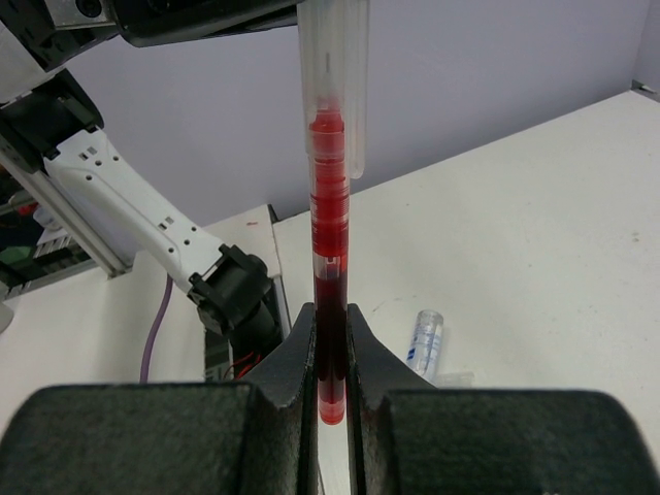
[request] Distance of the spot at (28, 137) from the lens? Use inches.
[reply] 15.1
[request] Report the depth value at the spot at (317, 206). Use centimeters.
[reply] 10.0
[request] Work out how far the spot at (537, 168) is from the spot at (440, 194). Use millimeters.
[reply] 159
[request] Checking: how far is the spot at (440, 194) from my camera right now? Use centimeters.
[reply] 66.9
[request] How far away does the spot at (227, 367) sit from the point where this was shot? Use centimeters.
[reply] 53.0
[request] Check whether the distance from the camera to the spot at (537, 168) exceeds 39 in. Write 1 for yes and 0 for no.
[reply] 0
